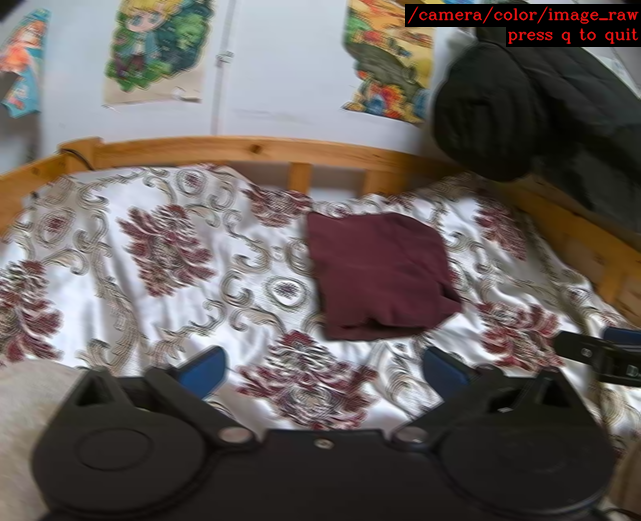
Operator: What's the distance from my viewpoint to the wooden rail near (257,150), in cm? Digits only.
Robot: 60.8
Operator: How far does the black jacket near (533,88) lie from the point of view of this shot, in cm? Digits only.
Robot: 38.2
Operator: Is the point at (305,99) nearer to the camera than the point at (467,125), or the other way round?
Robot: point at (467,125)
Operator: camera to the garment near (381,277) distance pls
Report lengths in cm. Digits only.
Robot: 42.4
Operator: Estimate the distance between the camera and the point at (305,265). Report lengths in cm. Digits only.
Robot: 50.3
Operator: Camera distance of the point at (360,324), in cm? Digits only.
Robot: 37.8
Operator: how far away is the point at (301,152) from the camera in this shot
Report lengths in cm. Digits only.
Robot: 63.5
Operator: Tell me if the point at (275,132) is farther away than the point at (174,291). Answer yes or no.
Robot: Yes.
